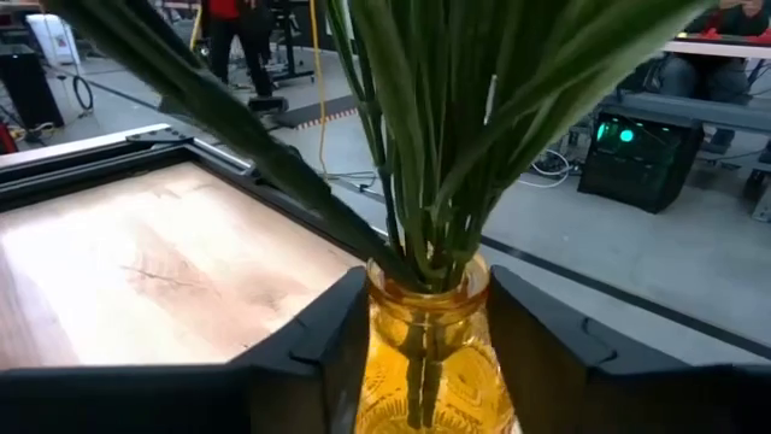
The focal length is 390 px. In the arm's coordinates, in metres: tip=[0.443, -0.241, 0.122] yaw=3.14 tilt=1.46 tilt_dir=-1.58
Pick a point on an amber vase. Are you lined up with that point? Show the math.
Amber vase: pixel (431, 387)
Going straight down, the gripper lands: below the image
Gap right in the image ~ 0.000 m
Gap up in the image ~ -0.022 m (measured parallel to the ground, though from here the point appears above the landing spot)
Image right, in the arm's axes = (cos(yaw), sin(yaw)) = (cos(3.14), sin(3.14)) = (-1.000, 0.002)
Image up, in the arm's axes = (-sin(yaw), cos(yaw)) = (-0.002, -1.000)
Move = gap right * image right + gap up * image up = 0.000 * (-1.000, 0.002) + (-0.022) * (-0.002, -1.000) = (0.000, 0.022) m
Target = tip + move = (0.443, -0.241) + (0.000, 0.022) = (0.443, -0.219) m
Length of the move = sqrt(0.000**2 + 0.022**2) = 0.022 m
Lined up (within 0.02 m)? 0.022 >= 0.02, so no
